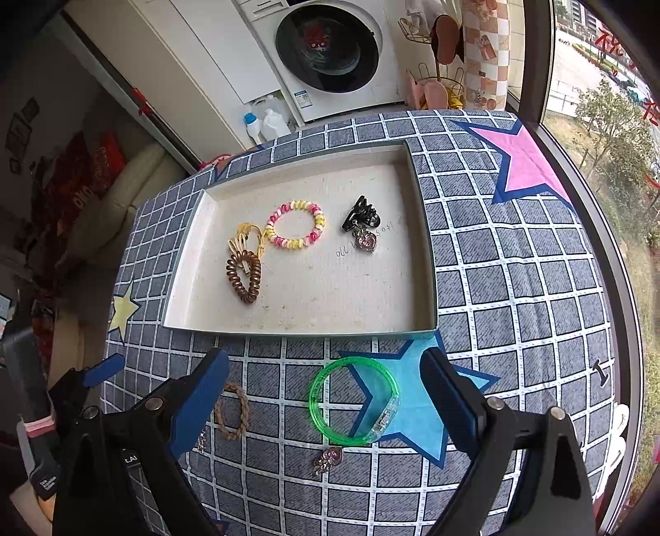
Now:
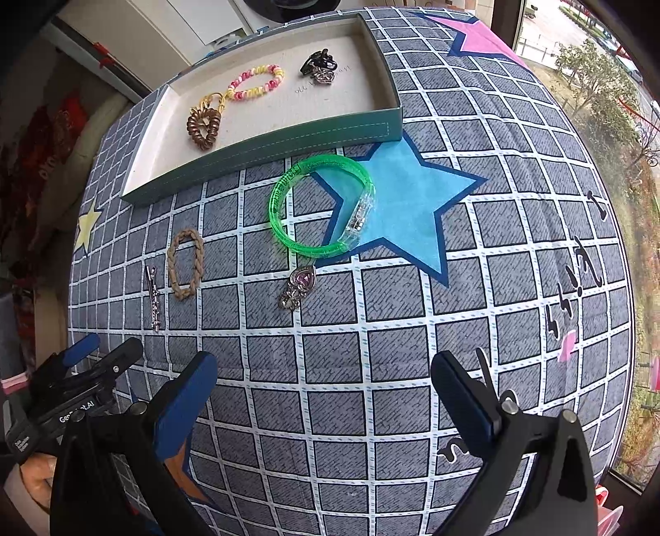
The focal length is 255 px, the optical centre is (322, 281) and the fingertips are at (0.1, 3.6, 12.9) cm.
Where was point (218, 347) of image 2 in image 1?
[260, 481]
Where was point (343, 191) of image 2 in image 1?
[373, 388]
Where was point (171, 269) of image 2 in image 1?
[217, 412]
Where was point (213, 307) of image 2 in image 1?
[256, 453]
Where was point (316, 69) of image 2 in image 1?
[358, 227]
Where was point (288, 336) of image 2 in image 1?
[317, 487]
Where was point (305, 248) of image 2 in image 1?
[337, 435]
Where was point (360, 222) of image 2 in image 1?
[383, 426]
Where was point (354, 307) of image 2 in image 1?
[369, 477]
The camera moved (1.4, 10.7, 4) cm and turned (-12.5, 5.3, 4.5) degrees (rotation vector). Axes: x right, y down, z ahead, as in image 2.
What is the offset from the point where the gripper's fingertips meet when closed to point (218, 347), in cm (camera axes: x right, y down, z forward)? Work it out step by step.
Match in image 1: (260, 481)
Lens distortion: too large to triangulate
Depth: about 18.1 cm
Right of the camera: about -8.1 cm
Down from the camera: about 5.1 cm
Offset = (right, down, depth) - fingertips = (-8.1, 5.1, 18.1) - (0.1, 3.6, 12.9) = (-8.2, 1.5, 5.2) cm
Between the fingers? no
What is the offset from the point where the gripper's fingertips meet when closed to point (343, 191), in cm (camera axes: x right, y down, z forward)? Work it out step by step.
Match in image 1: (373, 388)
Lens distortion: too large to triangulate
Depth: about 17.5 cm
Right of the camera: about 1.5 cm
Down from the camera: about -6.5 cm
Offset = (right, down, depth) - fingertips = (1.5, -6.5, 17.5) - (0.1, 3.6, 12.9) = (1.4, -10.1, 4.6) cm
Between the fingers? no
